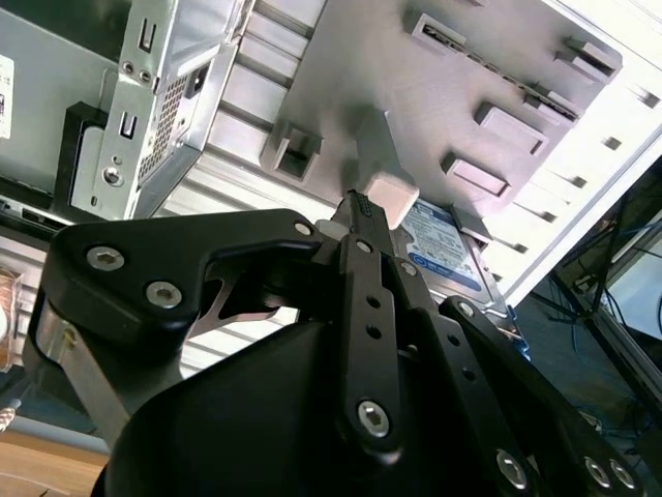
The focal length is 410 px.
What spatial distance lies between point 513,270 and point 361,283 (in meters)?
0.363

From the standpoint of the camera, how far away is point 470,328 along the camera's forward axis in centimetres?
11.5

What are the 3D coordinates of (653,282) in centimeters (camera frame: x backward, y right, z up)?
(-127.3, 101.7, -11.6)

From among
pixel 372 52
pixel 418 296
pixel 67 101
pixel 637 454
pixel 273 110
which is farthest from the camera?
pixel 637 454

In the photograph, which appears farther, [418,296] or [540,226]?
[540,226]

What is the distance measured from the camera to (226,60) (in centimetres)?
30.4

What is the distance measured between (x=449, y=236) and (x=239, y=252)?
0.826 feet

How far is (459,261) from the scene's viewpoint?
0.295 meters

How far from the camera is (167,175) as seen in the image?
289 mm

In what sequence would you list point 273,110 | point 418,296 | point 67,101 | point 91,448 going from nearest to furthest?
point 418,296, point 67,101, point 273,110, point 91,448

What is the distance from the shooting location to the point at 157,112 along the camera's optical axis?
0.174 m

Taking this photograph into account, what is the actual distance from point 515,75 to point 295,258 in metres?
0.278

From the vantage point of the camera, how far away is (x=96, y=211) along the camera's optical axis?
0.192m

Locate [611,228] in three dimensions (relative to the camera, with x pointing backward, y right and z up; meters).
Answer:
(-1.200, 0.835, 0.050)

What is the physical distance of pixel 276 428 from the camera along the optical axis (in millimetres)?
65

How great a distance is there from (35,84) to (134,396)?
0.555ft

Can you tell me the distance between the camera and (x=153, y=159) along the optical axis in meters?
0.264

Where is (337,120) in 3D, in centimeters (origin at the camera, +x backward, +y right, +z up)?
(-33.2, 0.6, 10.1)

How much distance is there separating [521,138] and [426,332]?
284mm

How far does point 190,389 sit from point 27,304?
500 millimetres

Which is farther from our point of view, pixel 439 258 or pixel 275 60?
pixel 275 60

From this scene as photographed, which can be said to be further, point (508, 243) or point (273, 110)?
point (508, 243)

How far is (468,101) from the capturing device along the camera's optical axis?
0.321 m
